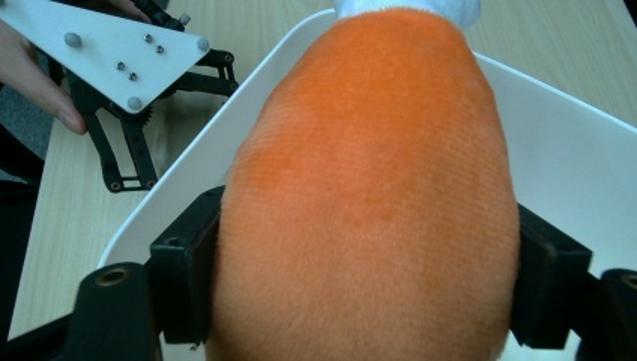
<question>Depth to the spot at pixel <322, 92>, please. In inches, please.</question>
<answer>3</answer>
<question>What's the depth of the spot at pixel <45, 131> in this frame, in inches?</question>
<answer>38</answer>
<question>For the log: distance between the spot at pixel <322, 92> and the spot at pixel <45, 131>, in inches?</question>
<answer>48</answer>
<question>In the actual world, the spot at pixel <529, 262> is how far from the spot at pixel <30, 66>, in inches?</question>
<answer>11</answer>
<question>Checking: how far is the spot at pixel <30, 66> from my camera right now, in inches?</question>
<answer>8</answer>
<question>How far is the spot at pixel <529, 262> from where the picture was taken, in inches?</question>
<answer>3</answer>
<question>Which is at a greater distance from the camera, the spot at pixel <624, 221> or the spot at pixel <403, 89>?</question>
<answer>spot at pixel <624, 221></answer>
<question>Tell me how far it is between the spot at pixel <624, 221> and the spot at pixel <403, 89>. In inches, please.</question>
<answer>8</answer>
